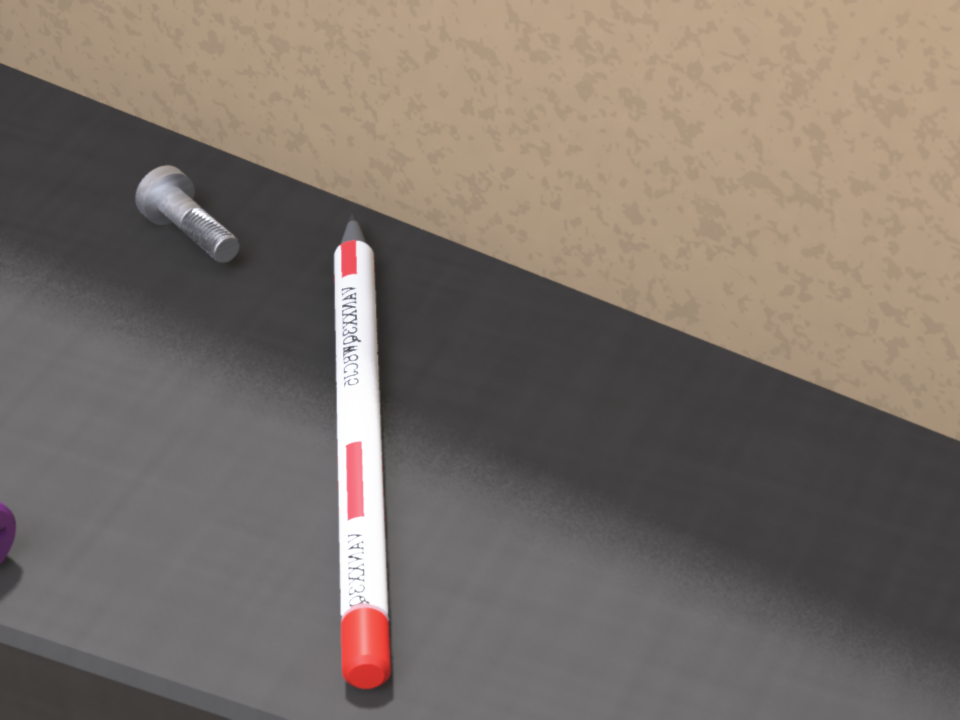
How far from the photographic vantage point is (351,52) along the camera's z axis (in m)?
0.471

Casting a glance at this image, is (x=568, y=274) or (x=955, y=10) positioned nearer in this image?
(x=955, y=10)

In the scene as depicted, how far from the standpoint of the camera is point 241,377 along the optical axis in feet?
1.480

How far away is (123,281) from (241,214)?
0.099 feet

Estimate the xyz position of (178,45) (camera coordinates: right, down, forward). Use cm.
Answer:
(-6.1, -6.4, 49.9)

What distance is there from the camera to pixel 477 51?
45.2cm

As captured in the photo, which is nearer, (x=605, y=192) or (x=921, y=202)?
(x=921, y=202)

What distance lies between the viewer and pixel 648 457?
43.3cm

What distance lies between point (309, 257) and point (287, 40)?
4.2 cm

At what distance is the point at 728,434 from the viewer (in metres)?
0.437

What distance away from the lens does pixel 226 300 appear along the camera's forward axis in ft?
1.539

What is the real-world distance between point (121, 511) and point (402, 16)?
0.352ft

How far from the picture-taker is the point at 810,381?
0.448 m

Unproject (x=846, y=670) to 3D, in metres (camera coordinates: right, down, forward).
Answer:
(0.058, 0.049, 0.392)

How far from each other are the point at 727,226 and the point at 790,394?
0.033 m

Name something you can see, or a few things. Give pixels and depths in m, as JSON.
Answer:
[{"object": "bolt", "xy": [179, 208], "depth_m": 0.479}]

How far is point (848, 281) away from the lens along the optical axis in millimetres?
430

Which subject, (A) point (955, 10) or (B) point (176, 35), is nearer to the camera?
(A) point (955, 10)
